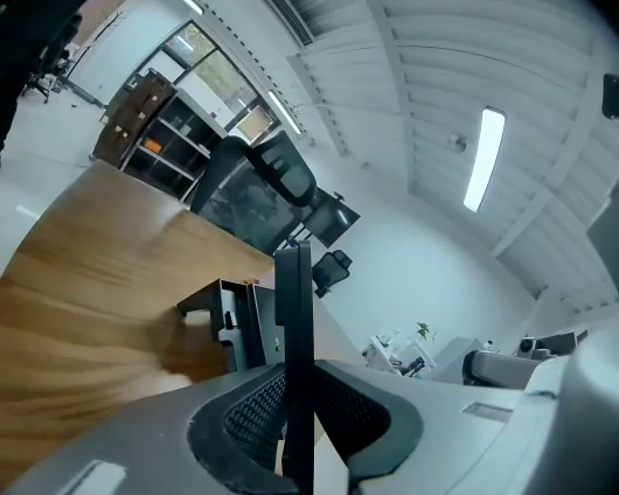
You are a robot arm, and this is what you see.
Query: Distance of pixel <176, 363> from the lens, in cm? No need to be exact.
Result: 13 cm.
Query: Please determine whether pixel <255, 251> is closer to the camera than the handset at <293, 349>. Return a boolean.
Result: False
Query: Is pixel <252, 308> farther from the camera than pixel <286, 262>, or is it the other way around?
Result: Pixel <252, 308>.
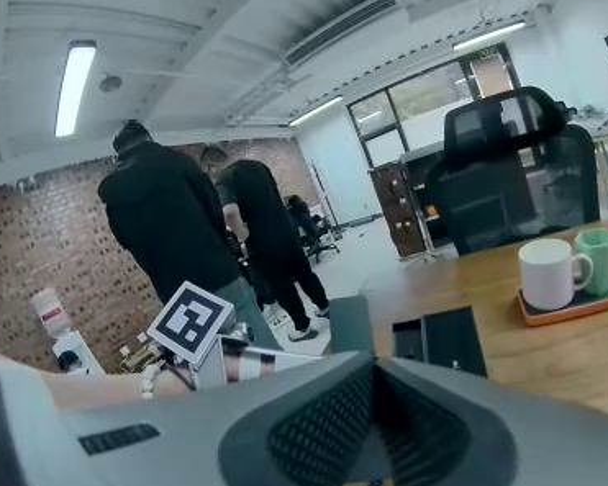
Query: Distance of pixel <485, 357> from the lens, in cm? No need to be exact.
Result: 27 cm.
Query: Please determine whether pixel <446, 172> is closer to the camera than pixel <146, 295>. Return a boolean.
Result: True
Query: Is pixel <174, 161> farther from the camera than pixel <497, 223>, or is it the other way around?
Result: Pixel <174, 161>.
